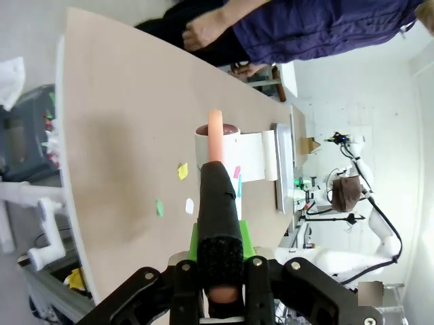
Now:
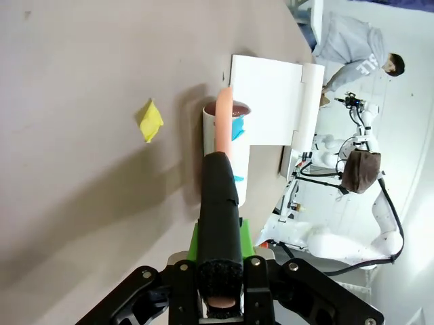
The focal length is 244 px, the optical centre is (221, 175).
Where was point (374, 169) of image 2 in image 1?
[356, 189]
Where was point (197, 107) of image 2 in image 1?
hidden
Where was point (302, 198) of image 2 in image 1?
[317, 239]
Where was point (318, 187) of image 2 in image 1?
[329, 224]
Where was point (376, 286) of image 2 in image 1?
[408, 302]
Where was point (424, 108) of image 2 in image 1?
[410, 123]
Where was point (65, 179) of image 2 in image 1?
[171, 191]
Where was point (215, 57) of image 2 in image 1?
hidden
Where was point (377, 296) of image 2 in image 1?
[410, 312]
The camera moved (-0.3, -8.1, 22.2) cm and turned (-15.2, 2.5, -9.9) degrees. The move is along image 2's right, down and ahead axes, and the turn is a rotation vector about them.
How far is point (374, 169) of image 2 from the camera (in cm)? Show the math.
Match in image 1: (356, 189)
Lens distortion: too large to triangulate
Depth ≈ 77.0 cm
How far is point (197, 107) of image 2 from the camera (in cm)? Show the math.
Match in image 1: hidden, so can't triangulate
Depth ≈ 20.8 cm
